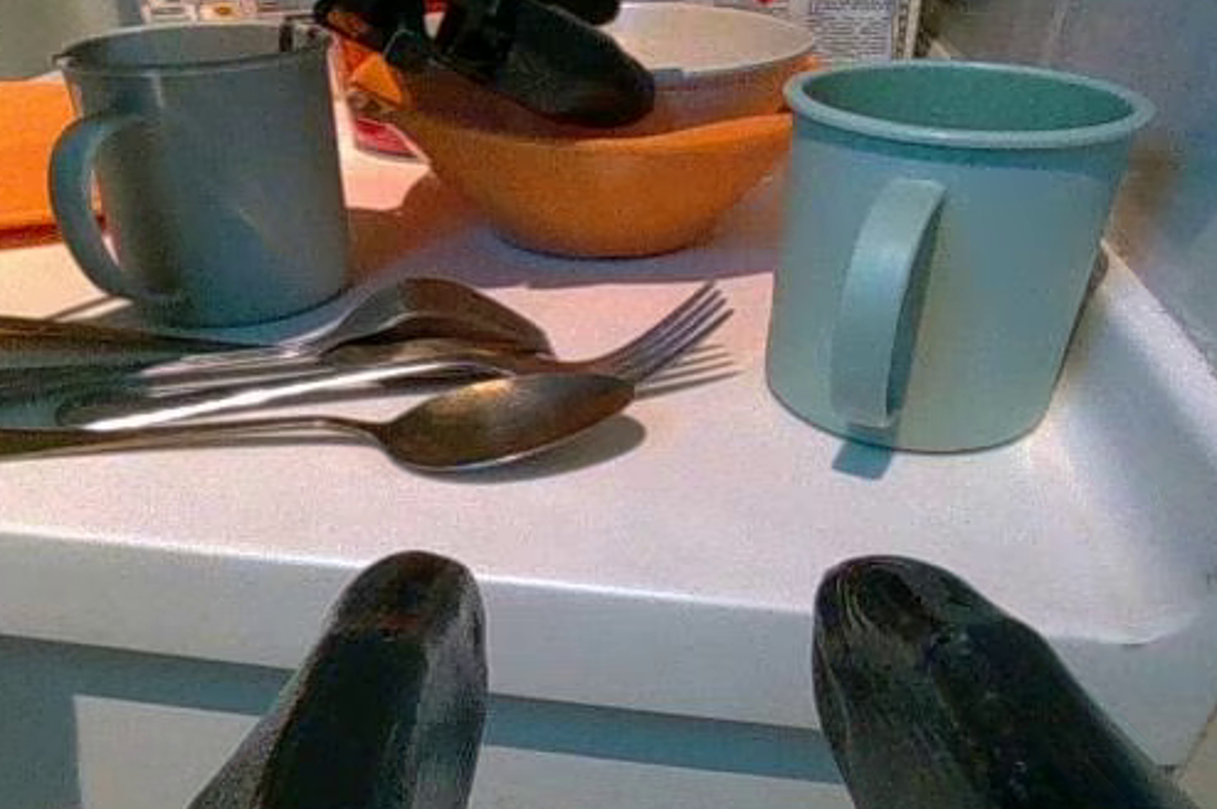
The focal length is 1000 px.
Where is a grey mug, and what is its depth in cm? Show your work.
Pixel: (213, 168)
Edge pixels: (48, 189), (338, 165)
Size in pixels = √((338 − 48)² + (189 − 165)²) = 291 px
Real size ≈ 8.6 cm
Distance from the camera = focal length × real size / size in pixels = 1000 × 8.6 / 291 = 29.6 cm
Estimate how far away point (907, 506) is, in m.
0.235
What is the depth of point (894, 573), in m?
0.092
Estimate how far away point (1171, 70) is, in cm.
24.7
